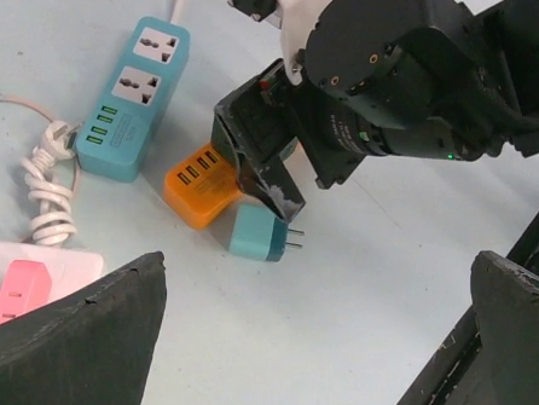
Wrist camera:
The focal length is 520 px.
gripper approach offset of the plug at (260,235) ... 17 centimetres
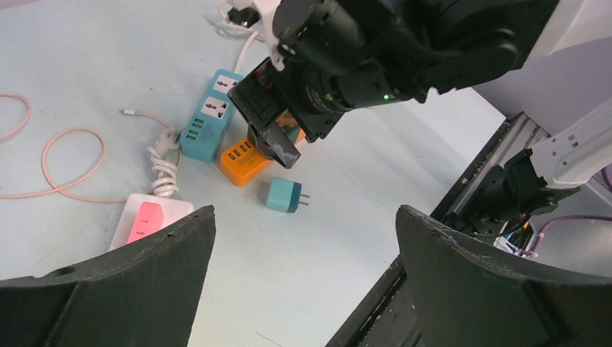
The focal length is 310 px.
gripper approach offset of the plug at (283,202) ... 17 centimetres
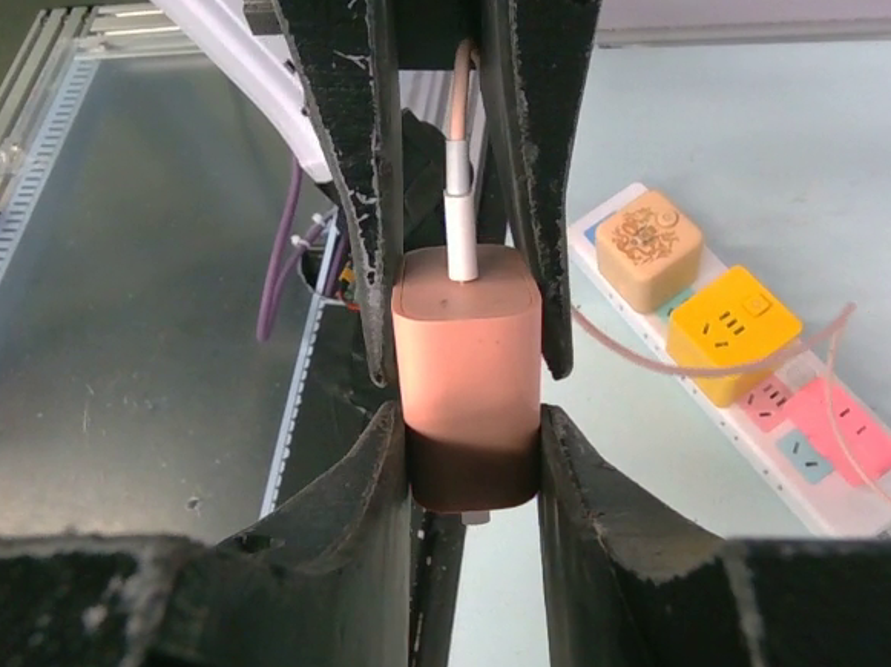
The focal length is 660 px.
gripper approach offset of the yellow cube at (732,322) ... 19 centimetres
